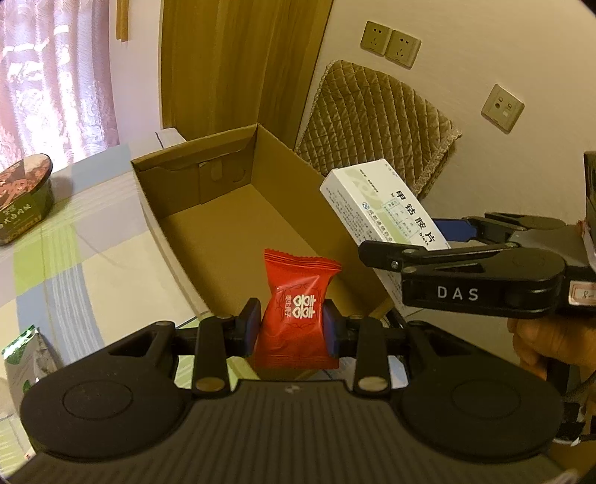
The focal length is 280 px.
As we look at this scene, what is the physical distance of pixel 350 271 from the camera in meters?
0.392

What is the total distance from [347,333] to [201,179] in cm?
38.0

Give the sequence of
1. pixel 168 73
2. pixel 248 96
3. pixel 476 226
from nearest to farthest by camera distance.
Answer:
pixel 476 226, pixel 168 73, pixel 248 96

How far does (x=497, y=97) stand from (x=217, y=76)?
2.190ft

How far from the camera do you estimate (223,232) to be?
0.433m

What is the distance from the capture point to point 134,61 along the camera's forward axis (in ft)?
1.955

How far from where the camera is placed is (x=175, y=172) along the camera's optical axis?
1.234 ft

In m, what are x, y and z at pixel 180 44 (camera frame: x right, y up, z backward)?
(-0.242, 0.415, -0.459)

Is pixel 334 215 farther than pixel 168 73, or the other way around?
pixel 168 73

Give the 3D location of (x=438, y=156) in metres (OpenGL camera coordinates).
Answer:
(0.334, 0.183, -0.556)

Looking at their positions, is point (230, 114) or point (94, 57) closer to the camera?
point (230, 114)

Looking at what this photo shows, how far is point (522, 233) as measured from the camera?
13.6 centimetres

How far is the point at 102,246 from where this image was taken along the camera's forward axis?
14.42 inches

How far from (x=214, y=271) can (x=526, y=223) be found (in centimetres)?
37.4

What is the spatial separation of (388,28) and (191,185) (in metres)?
0.632

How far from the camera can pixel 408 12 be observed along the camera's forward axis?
479 mm

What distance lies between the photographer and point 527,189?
0.473 m

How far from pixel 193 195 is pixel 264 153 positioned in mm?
134

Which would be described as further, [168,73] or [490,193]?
[490,193]

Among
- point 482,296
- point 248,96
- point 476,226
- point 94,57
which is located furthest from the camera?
point 94,57

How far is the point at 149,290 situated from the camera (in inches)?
13.58

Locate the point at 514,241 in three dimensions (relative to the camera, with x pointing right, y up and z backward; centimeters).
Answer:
(13.8, -0.3, -13.2)

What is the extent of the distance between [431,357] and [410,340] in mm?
18
